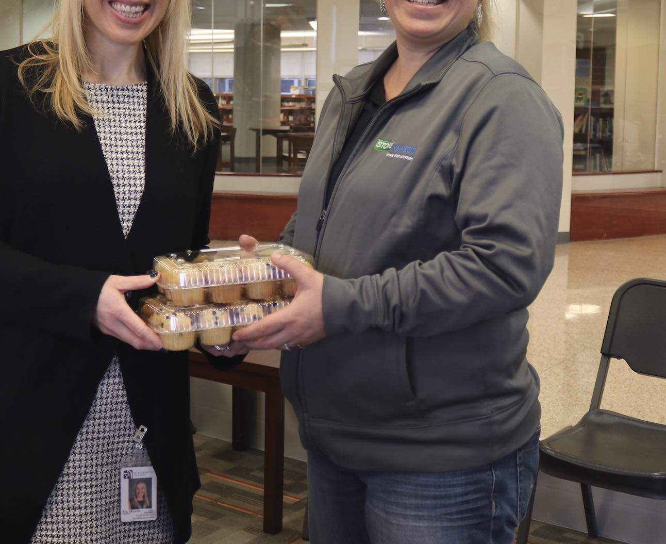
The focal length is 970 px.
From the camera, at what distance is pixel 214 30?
16.8 ft

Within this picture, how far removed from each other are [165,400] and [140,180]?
392mm

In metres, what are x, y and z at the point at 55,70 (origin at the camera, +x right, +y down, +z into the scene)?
(-0.48, -0.35, 1.65)

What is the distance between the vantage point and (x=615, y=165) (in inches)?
167

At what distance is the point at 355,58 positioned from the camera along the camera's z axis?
14.9 ft

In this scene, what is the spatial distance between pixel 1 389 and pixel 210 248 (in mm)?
433

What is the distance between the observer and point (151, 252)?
1677 millimetres

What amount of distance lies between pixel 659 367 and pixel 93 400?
7.55 feet

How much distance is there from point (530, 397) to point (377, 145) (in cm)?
48

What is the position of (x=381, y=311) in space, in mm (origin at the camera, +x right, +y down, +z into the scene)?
(71, 59, 1464)

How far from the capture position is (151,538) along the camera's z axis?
175 centimetres

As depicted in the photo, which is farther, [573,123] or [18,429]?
[573,123]

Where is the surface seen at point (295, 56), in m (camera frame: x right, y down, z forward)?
(-0.19, -1.08, 4.84)

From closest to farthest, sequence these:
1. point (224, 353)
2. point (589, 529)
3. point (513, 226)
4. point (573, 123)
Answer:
point (513, 226) → point (224, 353) → point (589, 529) → point (573, 123)

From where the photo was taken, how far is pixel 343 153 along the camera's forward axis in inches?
67.3

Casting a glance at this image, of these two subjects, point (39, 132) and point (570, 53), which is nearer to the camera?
point (39, 132)

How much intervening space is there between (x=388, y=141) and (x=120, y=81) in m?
0.52

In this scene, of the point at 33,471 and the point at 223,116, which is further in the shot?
the point at 223,116

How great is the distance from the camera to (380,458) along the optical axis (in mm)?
1552

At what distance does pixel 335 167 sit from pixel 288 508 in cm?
245

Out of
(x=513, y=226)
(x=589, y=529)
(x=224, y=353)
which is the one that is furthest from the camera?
(x=589, y=529)

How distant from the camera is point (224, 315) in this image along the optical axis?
5.13ft

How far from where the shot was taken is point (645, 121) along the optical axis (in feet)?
13.5
